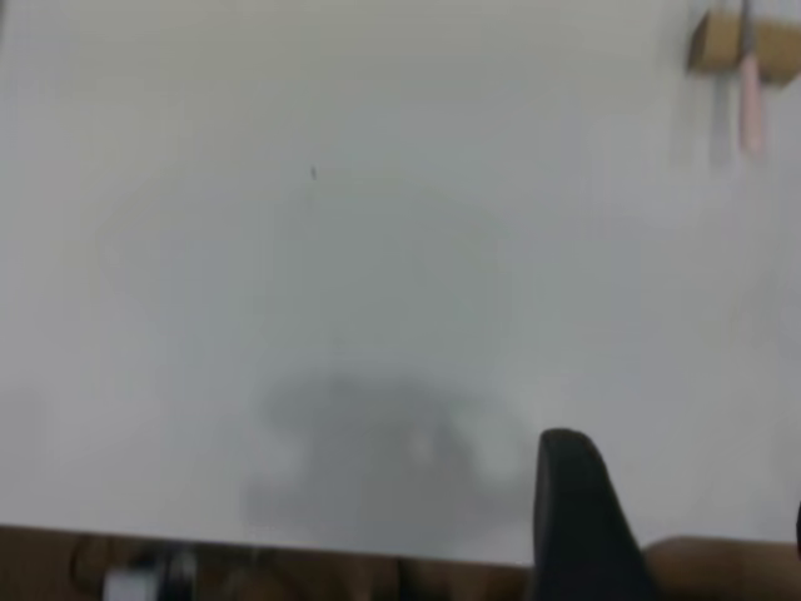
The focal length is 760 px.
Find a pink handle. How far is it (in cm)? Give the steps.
Position in the image: (752, 132)
Edges: (751, 54), (753, 154)
Apparent span = √((753 - 751)² + (154 - 54)²) = 100 px
Physical span ≈ 5.9 cm
Distance from the camera = focal length × physical span / apparent span = 760 × 5.9 / 100 = 44.8 cm
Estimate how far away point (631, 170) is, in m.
0.48
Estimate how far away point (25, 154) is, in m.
0.51
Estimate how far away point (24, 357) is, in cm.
48.4
